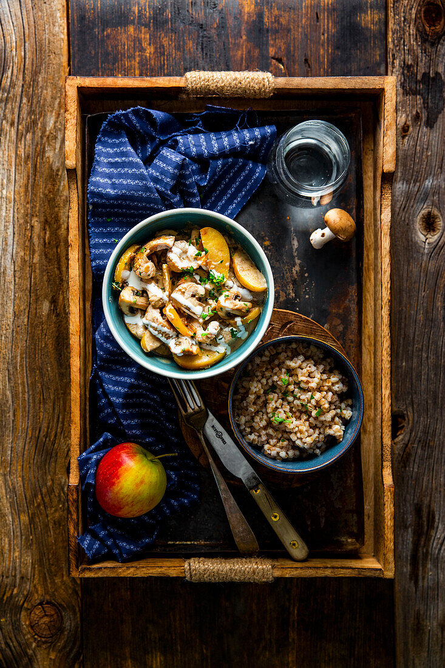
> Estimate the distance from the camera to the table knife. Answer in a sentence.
The distance between the lens and the table knife is 70.5 cm.
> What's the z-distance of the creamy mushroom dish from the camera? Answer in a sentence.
The distance from the camera to the creamy mushroom dish is 63.5 cm.
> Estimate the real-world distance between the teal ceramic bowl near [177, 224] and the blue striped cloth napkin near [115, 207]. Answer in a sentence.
The actual distance between the teal ceramic bowl near [177, 224] and the blue striped cloth napkin near [115, 207] is close to 8.7 cm.
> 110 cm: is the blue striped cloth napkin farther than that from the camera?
no
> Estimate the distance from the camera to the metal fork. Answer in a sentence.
The metal fork lies at roughly 70.9 cm from the camera.
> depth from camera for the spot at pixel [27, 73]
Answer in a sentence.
The camera sees the spot at pixel [27, 73] at a depth of 79.5 cm.
